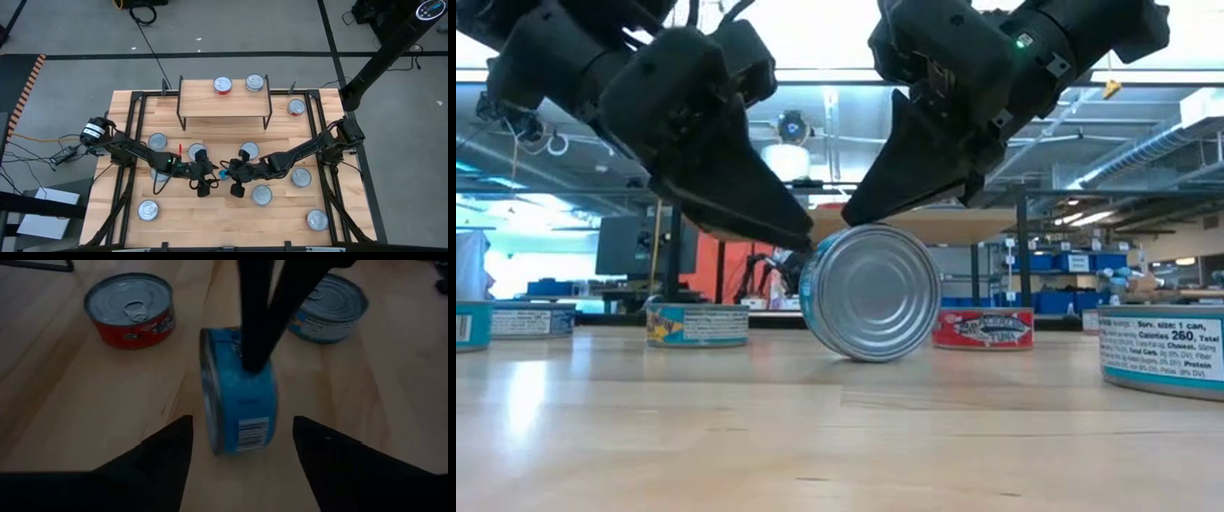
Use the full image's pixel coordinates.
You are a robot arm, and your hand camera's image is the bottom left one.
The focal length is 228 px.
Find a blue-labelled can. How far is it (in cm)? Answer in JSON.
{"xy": [239, 400], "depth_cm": 11.0}
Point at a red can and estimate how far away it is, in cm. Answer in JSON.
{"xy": [133, 309], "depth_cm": 21.7}
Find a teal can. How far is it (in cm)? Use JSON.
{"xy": [329, 306], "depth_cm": 23.4}
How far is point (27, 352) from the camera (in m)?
0.220
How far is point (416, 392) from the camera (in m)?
0.215
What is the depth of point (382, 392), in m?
0.213
